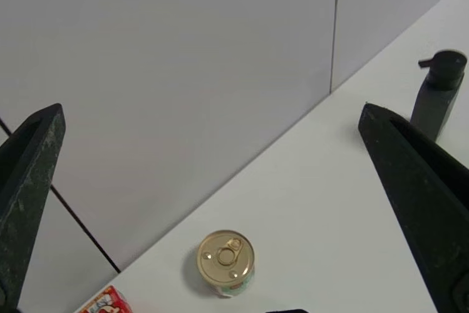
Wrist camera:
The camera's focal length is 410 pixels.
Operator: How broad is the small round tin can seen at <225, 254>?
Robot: 64 mm wide.
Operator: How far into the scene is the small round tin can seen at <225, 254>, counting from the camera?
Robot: Estimated at 457 mm.
